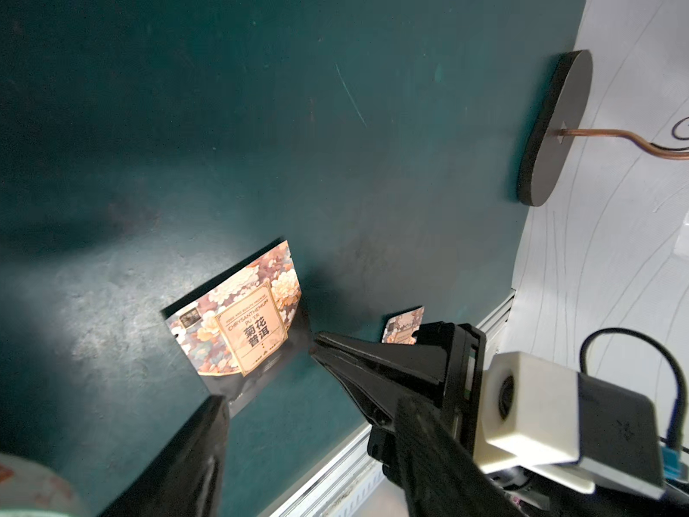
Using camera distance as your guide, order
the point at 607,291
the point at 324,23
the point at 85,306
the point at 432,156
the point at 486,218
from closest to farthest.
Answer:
the point at 85,306
the point at 324,23
the point at 432,156
the point at 486,218
the point at 607,291

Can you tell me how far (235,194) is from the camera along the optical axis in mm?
148

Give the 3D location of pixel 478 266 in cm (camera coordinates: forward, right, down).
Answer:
(45.9, 19.7, 1.1)

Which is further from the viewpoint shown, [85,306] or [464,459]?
[85,306]

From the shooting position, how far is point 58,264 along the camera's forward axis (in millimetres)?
103

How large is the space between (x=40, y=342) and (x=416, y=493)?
14.7cm

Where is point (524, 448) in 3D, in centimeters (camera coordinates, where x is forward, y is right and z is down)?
(13.4, 7.5, 7.5)

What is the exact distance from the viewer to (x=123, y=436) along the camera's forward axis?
0.142 metres

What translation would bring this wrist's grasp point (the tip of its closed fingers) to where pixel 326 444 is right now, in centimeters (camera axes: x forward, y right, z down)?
(20.0, -0.9, 12.7)

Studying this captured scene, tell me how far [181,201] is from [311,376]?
0.171m

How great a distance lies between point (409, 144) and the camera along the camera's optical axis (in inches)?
9.68

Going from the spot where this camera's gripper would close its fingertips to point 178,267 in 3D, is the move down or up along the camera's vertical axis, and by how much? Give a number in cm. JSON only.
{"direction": "up", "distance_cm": 4.4}

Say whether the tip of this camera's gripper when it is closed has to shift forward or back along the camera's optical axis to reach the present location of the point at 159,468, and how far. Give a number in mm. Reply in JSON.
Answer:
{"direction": "back", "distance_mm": 37}

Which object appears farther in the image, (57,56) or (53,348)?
(53,348)

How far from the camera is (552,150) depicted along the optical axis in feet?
1.554

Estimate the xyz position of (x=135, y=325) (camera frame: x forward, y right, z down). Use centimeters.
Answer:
(13.1, -10.1, 3.0)

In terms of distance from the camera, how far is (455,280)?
16.18 inches

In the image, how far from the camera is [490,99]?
328mm

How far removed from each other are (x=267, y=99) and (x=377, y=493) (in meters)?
0.485

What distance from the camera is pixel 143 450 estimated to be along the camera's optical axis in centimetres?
15.3

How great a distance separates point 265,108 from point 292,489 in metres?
0.305

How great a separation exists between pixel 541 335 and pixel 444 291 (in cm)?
40.9

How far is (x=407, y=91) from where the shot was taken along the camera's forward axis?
22.4 centimetres

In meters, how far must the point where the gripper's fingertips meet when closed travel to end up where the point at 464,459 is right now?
0.045

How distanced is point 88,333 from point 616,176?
2.304 ft

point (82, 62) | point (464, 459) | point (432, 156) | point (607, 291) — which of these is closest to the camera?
point (464, 459)
